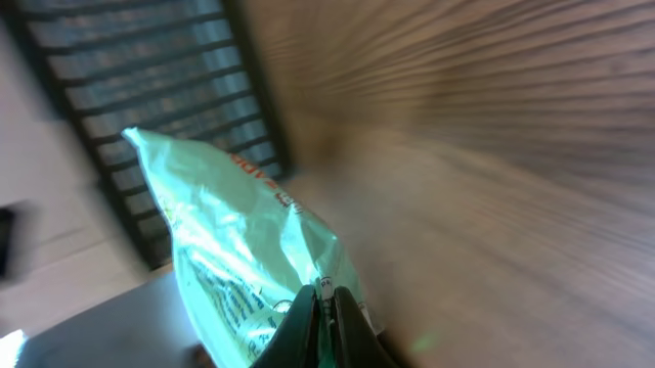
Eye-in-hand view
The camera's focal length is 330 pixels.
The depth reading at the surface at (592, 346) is 0.189 meters.
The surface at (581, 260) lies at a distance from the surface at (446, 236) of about 0.106 meters.
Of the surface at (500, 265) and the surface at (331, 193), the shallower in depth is the surface at (500, 265).
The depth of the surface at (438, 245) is 0.290 meters.
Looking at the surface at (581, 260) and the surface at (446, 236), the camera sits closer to the surface at (581, 260).
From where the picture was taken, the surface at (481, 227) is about 0.232 meters away.
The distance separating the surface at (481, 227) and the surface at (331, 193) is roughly 0.273 meters.
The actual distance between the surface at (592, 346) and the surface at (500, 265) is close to 0.063 meters.
